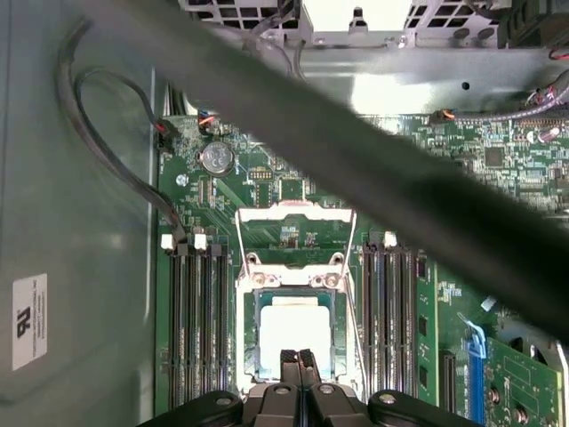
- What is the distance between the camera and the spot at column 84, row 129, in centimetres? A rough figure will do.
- ~14 centimetres
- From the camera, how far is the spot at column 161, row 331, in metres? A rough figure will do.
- ~0.23 metres
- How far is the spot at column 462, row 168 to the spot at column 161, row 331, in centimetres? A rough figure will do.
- ~22 centimetres
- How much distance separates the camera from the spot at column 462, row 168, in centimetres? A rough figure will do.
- ~23 centimetres
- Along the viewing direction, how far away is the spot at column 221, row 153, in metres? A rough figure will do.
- ~0.23 metres
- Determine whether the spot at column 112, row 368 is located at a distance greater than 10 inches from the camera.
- nope
